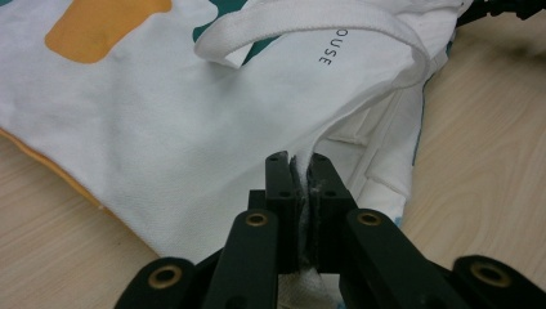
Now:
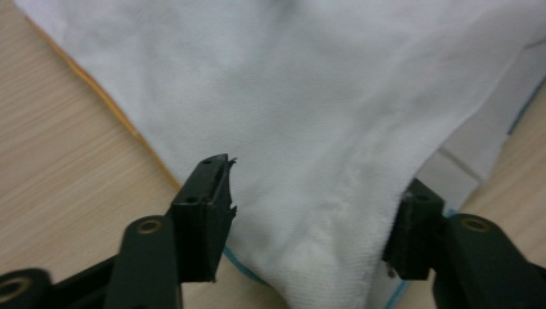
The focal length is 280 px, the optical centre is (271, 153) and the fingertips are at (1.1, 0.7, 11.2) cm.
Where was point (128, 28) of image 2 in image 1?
[91, 111]
